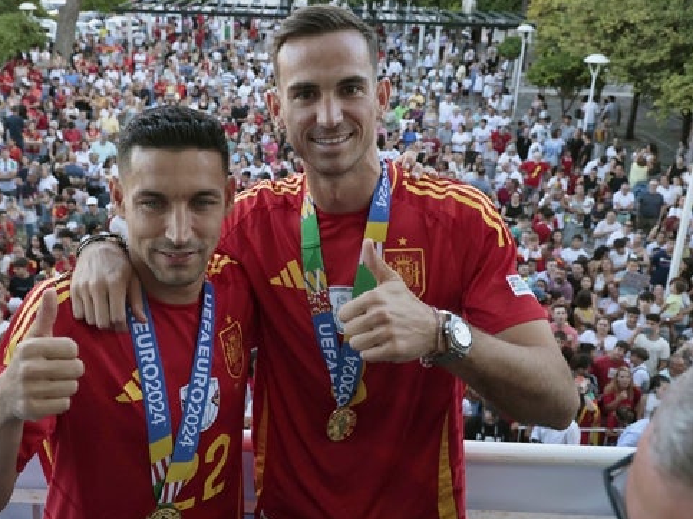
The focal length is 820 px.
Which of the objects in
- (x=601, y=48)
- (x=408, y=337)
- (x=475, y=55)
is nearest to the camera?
(x=408, y=337)

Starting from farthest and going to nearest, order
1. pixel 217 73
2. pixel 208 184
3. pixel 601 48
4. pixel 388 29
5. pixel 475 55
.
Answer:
pixel 388 29, pixel 475 55, pixel 217 73, pixel 601 48, pixel 208 184

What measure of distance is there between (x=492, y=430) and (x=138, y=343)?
4.89 metres

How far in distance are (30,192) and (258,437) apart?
36.2 feet

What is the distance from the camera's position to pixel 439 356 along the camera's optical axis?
204 centimetres

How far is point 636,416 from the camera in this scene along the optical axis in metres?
7.37

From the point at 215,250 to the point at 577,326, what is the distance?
731 centimetres

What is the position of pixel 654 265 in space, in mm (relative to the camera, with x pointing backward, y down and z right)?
(-11043, 86, 4012)

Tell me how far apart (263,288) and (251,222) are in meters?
0.23

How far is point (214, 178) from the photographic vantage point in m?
2.30

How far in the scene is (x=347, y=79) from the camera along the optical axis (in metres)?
2.49

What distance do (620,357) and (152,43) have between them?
87.6 feet

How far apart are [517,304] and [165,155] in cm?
107

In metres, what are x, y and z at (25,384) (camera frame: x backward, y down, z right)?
(-1.75, 0.28, -0.71)

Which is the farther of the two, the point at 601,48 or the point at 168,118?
the point at 601,48

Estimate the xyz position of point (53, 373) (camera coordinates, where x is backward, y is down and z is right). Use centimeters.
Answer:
(-177, 25, -65)

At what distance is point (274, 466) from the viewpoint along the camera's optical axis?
248cm

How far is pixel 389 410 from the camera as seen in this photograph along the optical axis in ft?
7.86

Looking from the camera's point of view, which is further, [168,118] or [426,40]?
[426,40]

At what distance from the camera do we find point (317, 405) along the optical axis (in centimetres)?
241

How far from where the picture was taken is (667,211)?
43.0 ft

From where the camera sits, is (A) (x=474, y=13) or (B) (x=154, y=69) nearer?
(B) (x=154, y=69)

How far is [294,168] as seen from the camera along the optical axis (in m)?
14.3
